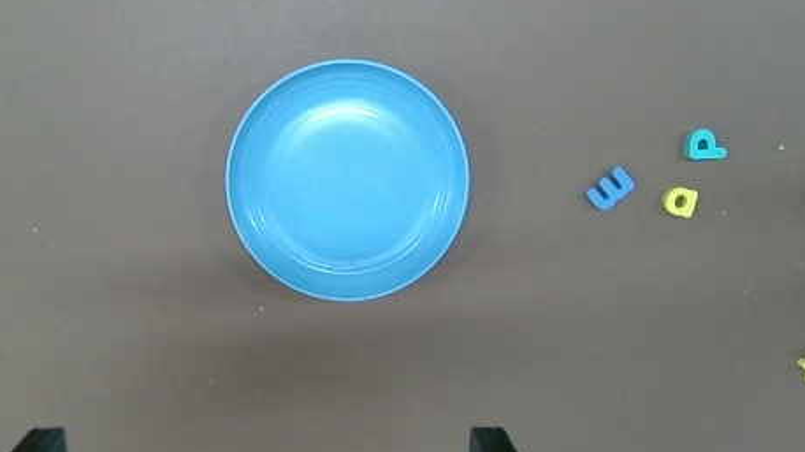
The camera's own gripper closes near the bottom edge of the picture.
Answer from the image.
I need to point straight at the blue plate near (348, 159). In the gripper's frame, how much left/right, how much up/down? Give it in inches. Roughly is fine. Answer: 2 inches right, 2 inches up
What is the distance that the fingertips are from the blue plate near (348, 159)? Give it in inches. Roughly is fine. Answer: 16 inches
